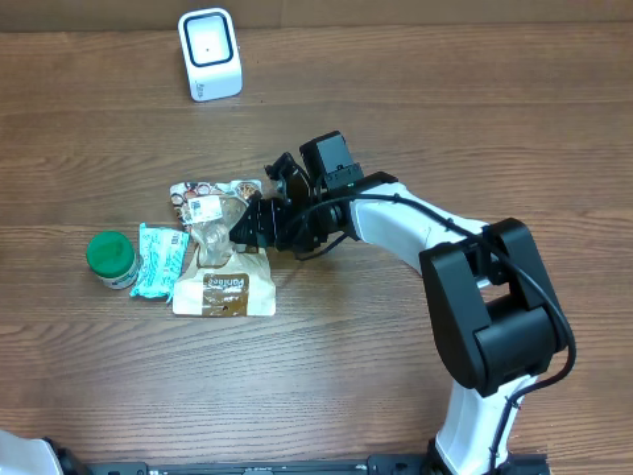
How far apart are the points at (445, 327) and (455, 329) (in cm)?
2.0
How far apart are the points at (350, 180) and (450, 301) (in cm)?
29.6
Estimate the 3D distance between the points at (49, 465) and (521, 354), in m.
0.490
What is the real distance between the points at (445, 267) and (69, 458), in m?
0.479
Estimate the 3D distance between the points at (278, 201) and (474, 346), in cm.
39.8
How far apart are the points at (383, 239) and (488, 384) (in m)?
0.194
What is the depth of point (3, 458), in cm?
55.3
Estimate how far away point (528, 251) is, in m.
0.503
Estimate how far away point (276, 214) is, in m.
0.829
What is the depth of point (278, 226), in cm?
82.7
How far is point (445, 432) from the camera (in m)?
0.666
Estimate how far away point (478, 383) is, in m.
0.497
